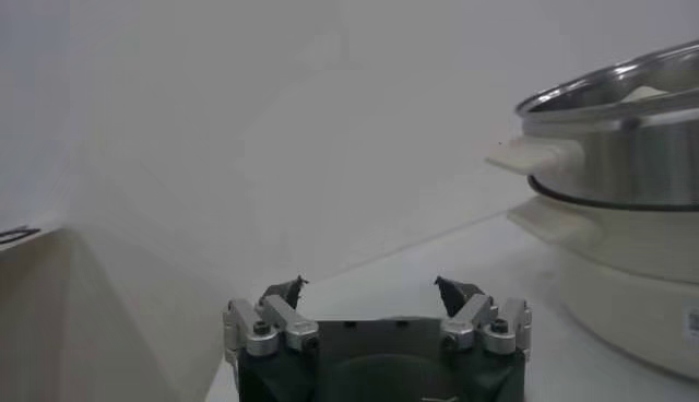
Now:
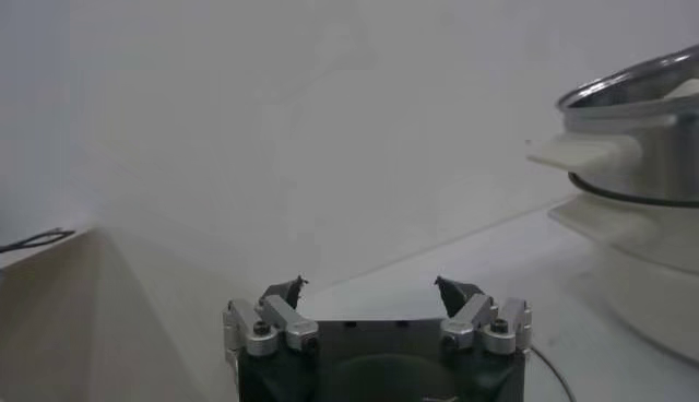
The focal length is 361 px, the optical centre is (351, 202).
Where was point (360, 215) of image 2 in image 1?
[335, 216]
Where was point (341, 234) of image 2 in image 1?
[315, 234]
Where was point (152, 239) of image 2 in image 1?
[123, 238]
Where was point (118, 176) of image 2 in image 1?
[88, 174]
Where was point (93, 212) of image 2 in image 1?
[62, 210]
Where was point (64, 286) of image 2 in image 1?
[31, 286]
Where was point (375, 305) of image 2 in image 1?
[346, 304]
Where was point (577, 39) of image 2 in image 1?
[546, 46]
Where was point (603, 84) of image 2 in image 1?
[560, 90]
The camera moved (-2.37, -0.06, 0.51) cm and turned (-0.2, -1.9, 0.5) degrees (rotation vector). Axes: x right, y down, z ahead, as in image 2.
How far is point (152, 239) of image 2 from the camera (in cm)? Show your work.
In image 1: (123, 238)
Lens distortion: small
Without the rotation = (123, 238) rotated by (0.2, 1.9, -0.5) degrees = (140, 238)
Disparity in x = 140 - 152 = -12 px
Pixels from centre = 140 - 351 = -211 px
Depth = (focal length * move right - pixels from centre * move ahead) / disparity = (361 * (-2.37) - (-211) * 0.51) / (-12) = (-855.57 - (-107.61)) / (-12) = -747.96 / (-12) = 62.3 cm
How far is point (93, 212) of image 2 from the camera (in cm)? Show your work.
In image 1: (62, 210)
Lens distortion: small
Without the rotation = (62, 210) rotated by (0.2, 1.9, -0.5) degrees = (81, 211)
Disparity in x = 81 - 93 = -12 px
Pixels from centre = 81 - 351 = -270 px
Depth = (focal length * move right - pixels from centre * move ahead) / disparity = (361 * (-2.37) - (-270) * 0.51) / (-12) = (-855.57 - (-137.7)) / (-12) = -717.87 / (-12) = 59.8 cm
